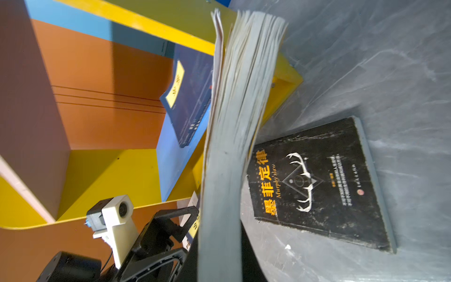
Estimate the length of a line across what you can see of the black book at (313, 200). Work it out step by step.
Actual span ≈ 21.4 cm
Edge pixels: (255, 217), (378, 183)
Span in the image = √((378 − 255)² + (217 − 183)²) = 128 px
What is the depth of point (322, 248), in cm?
24.1
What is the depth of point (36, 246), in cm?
60.8
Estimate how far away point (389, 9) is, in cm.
18.5
